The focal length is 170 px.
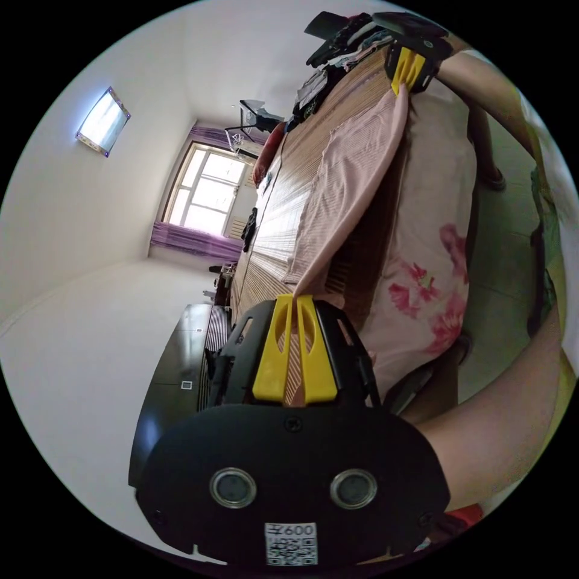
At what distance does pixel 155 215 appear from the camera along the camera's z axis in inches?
146.16

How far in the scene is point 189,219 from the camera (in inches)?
168.54

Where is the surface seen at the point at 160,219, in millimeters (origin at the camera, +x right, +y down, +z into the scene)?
(-4036, -2295, 3876)

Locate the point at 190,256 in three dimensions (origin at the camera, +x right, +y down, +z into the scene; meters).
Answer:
(-3.175, -1.206, 4.570)

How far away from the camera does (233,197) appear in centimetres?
436.7

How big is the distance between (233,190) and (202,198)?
93.8 centimetres

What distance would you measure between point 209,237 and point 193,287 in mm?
1526

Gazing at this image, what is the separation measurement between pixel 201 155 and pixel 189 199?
1.41 metres

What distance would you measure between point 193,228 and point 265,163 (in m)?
3.74

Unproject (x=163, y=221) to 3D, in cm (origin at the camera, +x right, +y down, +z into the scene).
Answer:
(-394.3, -224.0, 393.5)

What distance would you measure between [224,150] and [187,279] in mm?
3934

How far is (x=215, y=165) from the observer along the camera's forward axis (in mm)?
3820

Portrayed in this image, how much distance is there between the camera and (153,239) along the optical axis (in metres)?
3.96

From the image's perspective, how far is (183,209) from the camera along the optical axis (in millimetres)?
4069

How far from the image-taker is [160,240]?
4.04m

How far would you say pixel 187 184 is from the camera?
378.7 cm

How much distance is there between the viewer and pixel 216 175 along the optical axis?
156.60 inches
